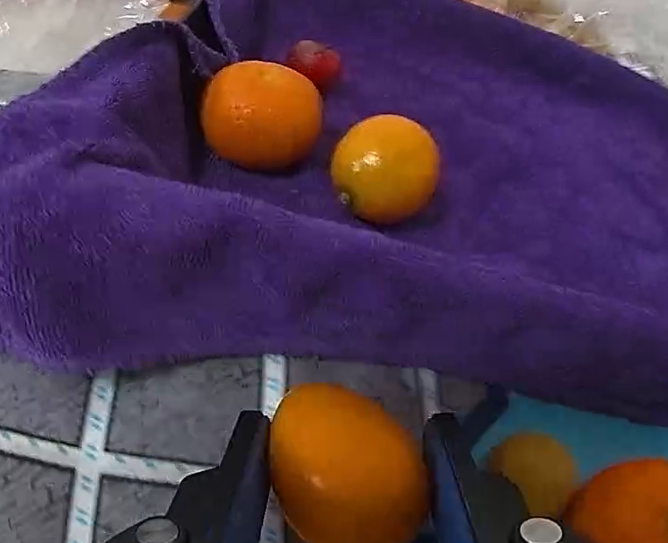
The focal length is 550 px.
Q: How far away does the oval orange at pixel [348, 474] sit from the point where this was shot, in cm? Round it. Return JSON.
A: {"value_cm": 10}
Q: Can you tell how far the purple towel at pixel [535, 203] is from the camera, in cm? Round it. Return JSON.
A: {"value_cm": 21}
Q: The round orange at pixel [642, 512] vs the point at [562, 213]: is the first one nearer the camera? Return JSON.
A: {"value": true}
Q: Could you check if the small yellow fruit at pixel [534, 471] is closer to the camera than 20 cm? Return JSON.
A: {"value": true}
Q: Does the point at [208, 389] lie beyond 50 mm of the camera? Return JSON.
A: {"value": true}
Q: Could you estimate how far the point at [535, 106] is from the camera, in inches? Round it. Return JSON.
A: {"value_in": 11}
